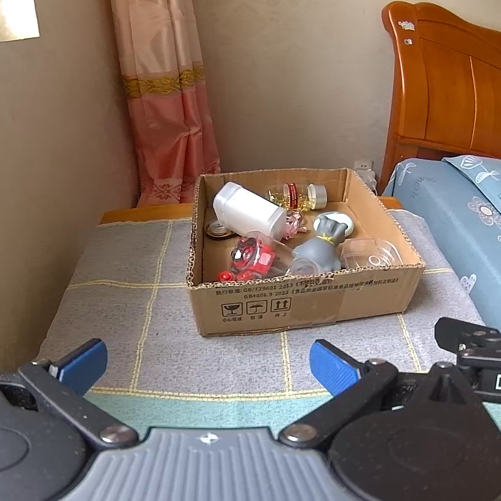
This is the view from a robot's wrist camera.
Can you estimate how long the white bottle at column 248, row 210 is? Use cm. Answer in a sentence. Physically, the white bottle at column 248, row 210 is about 9.8 cm in length.
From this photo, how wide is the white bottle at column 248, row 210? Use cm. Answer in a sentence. The breadth of the white bottle at column 248, row 210 is about 5.5 cm.
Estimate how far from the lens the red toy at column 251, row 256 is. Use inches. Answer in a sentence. The distance from the camera to the red toy at column 251, row 256 is 13.5 in.
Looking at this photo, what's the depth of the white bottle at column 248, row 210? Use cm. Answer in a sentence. Along the camera's viewing axis, the white bottle at column 248, row 210 is 36.5 cm out.
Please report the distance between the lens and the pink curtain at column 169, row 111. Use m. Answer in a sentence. The pink curtain at column 169, row 111 sits 0.766 m from the camera.
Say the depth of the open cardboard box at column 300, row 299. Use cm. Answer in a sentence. Along the camera's viewing axis, the open cardboard box at column 300, row 299 is 29.5 cm out.
